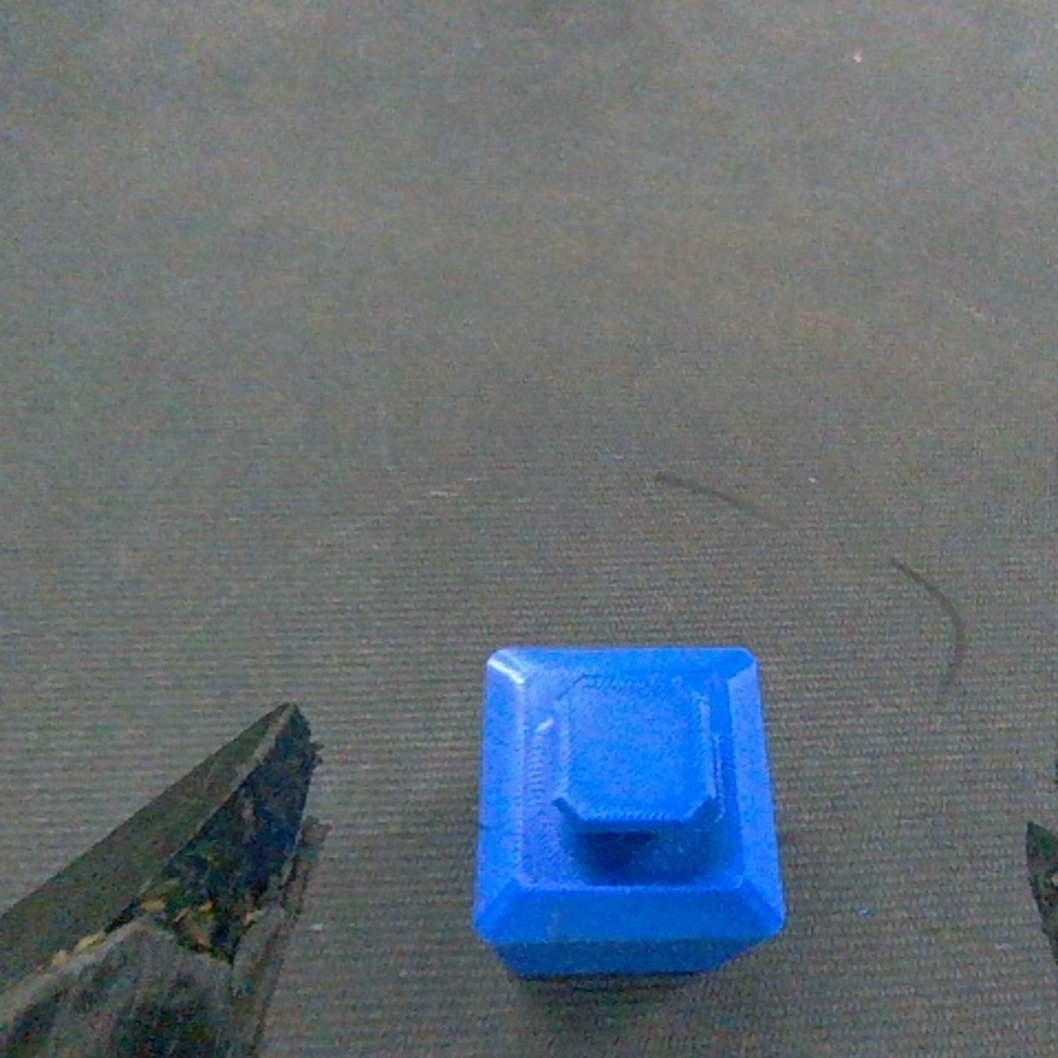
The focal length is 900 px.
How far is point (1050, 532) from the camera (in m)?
0.257
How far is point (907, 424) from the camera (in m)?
0.279
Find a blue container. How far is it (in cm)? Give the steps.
Pixel: (629, 838)
Edges: (481, 812), (772, 812)
Apparent span = 772 - 481 = 291 px
Actual span ~ 4.4 cm
Depth = focal length * actual span / apparent span = 900 * 4.4 / 291 = 13.6 cm
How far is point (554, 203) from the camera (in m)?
0.334
